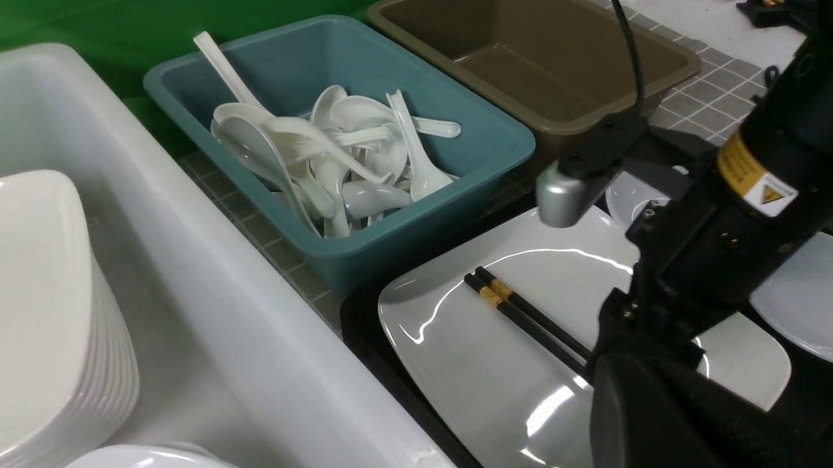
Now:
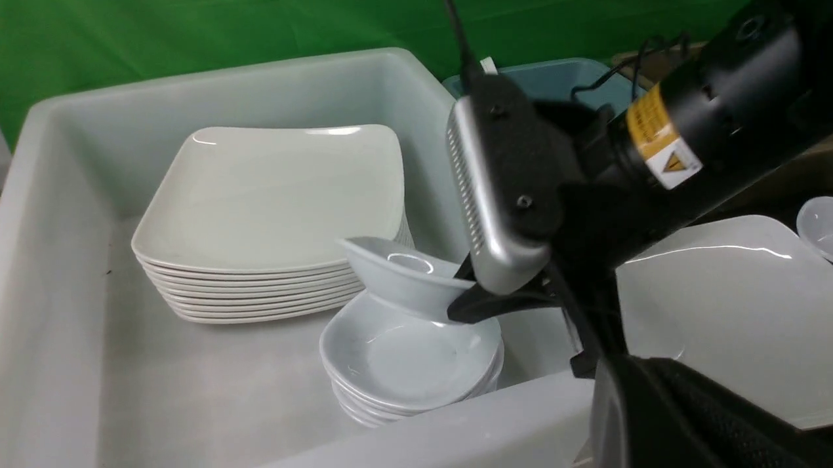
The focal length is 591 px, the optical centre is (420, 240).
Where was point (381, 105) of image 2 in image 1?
[49, 128]
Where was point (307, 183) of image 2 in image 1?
out of view
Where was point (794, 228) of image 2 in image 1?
[601, 202]
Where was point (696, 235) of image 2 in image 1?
[503, 238]
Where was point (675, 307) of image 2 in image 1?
[497, 350]
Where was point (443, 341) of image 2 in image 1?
out of view
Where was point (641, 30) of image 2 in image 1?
out of view
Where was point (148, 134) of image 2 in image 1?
out of view
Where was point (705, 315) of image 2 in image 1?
[531, 352]
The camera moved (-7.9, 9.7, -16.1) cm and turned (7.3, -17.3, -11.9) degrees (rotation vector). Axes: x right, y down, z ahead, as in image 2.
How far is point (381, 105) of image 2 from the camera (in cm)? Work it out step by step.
In image 1: (49, 128)
Lens distortion: small
With the camera's turn undone = (49, 128) rotated by (-7.3, 17.3, 11.9) degrees = (286, 167)
Shift in x = 286 - 381 = -95 px
Pixels from centre = 286 - 420 = -134 px
Depth = (focal length * move right - pixels from centre * move ahead) / shift = (591 * (-7.9) - (-134) * (-16.1)) / (-95) = (-4668.9 - 2157.4) / (-95) = -6826.3 / (-95) = 71.9 cm
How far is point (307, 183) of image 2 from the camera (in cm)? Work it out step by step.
In image 1: out of view, so can't triangulate
Depth by eye: about 62.1 cm
